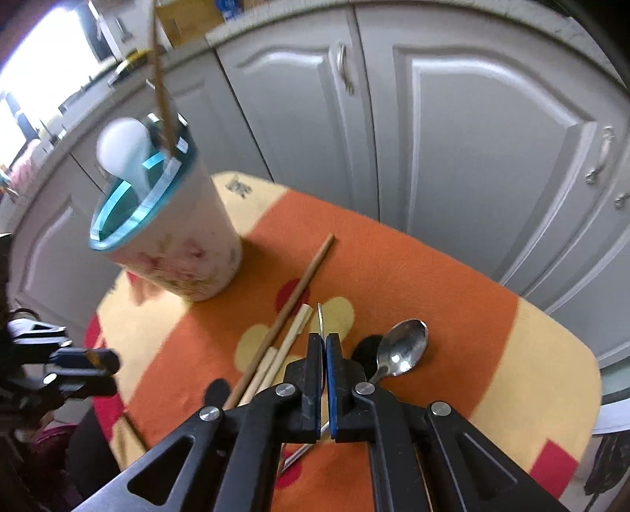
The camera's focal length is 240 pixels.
In the real scene, the spot at pixel (190, 188) and the spot at pixel (342, 461) are separated by 21 cm, point to point.
Measured in 3D, the distance from the spot at pixel (373, 188) to the spot at pixel (501, 171) is 32 cm.
In the comparison between the spot at pixel (342, 461) and the spot at pixel (385, 194), the closer to the camera is the spot at pixel (342, 461).
Of the spot at pixel (508, 243) and the spot at pixel (373, 188), nearest the camera position is the spot at pixel (508, 243).
From the lens, the spot at pixel (350, 444) is about 14 cm away.
